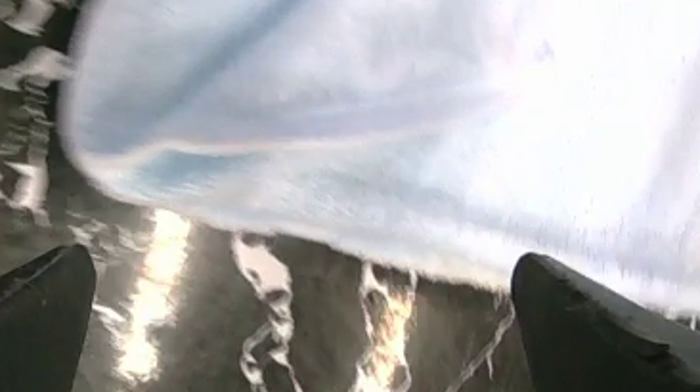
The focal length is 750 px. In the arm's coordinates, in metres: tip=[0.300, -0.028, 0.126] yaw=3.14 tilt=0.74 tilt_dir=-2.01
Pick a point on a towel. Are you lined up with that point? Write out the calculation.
Towel: pixel (421, 18)
Going straight down, the gripper lands at: (199, 179)
Gap right in the picture ≈ 0.085 m
Gap up in the picture ≈ 0.050 m
Picture right, in the arm's axes = (cos(yaw), sin(yaw)) = (cos(3.14), sin(3.14)) = (-1.000, 0.002)
Picture up, in the arm's axes = (-sin(yaw), cos(yaw)) = (-0.002, -1.000)
Move = gap right * picture right + gap up * picture up = 0.085 * (-1.000, 0.002) + 0.050 * (-0.002, -1.000) = (-0.085, -0.050) m
Target = tip + move = (0.300, -0.028) + (-0.085, -0.050) = (0.215, -0.078) m
Distance to move = sqrt((-0.085)^2 + (-0.050)^2) = 0.099 m
Lined up (within 0.02 m)? 0.099 >= 0.02, so no
